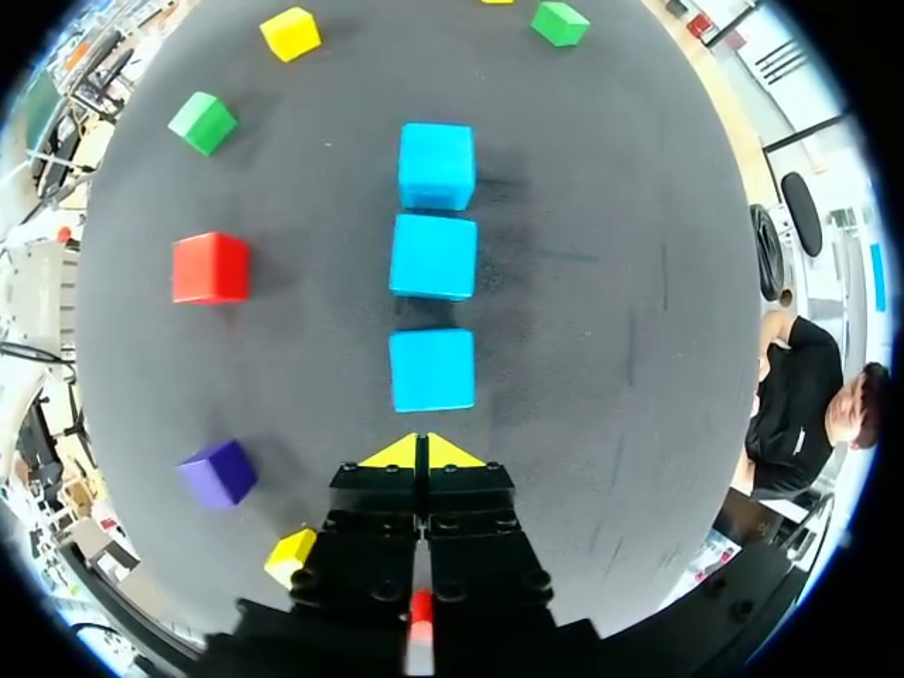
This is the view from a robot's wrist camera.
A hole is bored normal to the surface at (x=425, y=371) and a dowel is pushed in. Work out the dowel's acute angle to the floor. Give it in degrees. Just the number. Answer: 89
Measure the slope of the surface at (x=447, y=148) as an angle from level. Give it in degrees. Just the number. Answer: 2
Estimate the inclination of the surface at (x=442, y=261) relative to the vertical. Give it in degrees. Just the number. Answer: 88
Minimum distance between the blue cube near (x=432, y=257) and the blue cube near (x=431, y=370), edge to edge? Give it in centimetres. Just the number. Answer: 1.0
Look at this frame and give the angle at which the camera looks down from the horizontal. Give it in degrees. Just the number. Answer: 83
